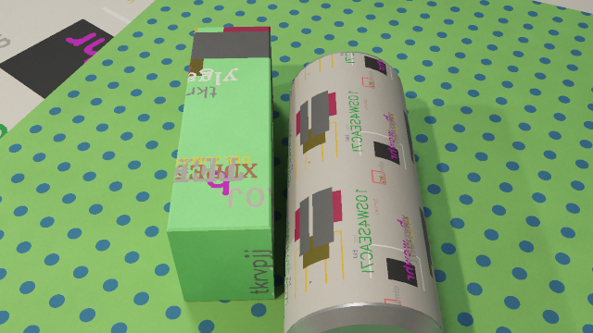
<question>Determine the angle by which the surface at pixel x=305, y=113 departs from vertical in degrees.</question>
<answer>43°</answer>
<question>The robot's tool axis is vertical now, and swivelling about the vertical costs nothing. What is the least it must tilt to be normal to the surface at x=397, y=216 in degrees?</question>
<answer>28°</answer>
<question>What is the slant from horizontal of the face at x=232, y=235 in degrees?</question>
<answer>90°</answer>
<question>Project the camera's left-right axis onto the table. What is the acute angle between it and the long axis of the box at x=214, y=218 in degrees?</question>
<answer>88°</answer>
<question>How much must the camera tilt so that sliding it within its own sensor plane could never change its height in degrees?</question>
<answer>43°</answer>
